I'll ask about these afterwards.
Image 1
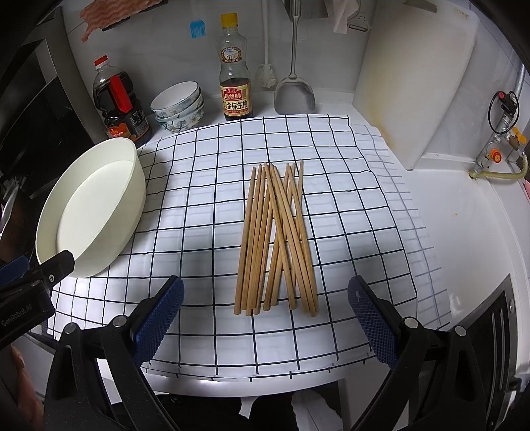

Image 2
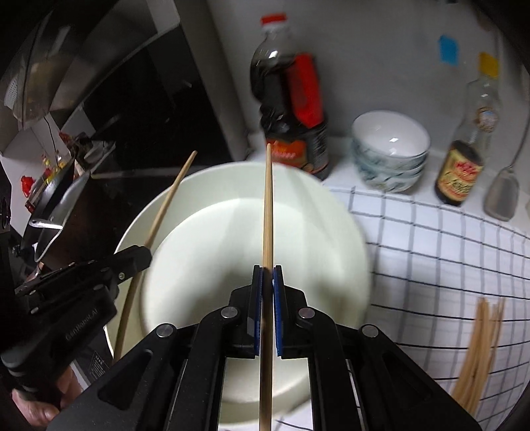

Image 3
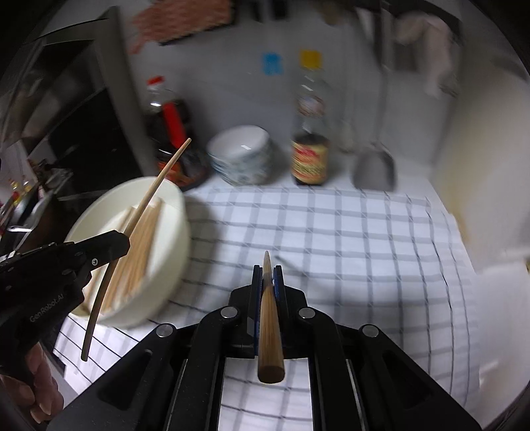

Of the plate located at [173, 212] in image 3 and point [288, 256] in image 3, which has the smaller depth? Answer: Point [288, 256] in image 3
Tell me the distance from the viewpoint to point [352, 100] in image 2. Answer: 26.5 cm
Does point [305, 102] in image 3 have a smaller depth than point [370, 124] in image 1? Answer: Yes
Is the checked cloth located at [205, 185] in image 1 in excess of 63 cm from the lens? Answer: No
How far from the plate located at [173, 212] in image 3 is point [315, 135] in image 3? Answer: 28.6 cm
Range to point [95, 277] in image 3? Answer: 25.9 cm
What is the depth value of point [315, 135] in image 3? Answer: 31.7 cm
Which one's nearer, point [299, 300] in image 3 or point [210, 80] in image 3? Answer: Point [299, 300] in image 3
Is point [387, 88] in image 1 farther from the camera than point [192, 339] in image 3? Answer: Yes
